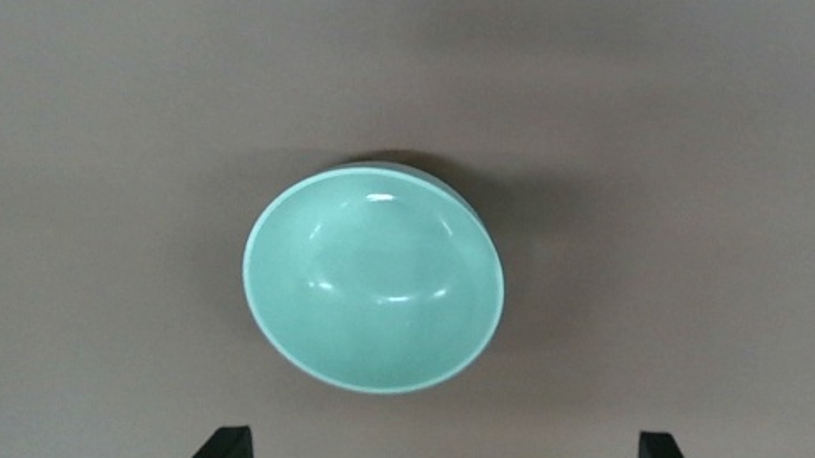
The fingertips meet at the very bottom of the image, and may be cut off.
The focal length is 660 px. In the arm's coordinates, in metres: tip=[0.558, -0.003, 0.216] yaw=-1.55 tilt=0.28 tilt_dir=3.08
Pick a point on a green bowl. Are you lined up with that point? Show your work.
Green bowl: at (376, 284)
Going straight down, the gripper lands at: (479, 161)
Gap right in the image ≈ -0.064 m
Gap up in the image ≈ -0.075 m
Image right, in the arm's axes = (cos(yaw), sin(yaw)) = (cos(-1.55), sin(-1.55)) = (0.021, -1.000)
Image up, in the arm's axes = (-sin(yaw), cos(yaw)) = (1.000, 0.021)
Move = gap right · image right + gap up · image up = -0.064 · (0.021, -1.000) + (-0.075) · (1.000, 0.021) = (-0.076, 0.062) m
New position = tip + move = (0.558, -0.003) + (-0.076, 0.062) = (0.482, 0.059) m
Length of the move = √((-0.076)² + 0.062²) = 0.098 m
Lined up (within 0.02 m)? 0.098 ≥ 0.02, so no
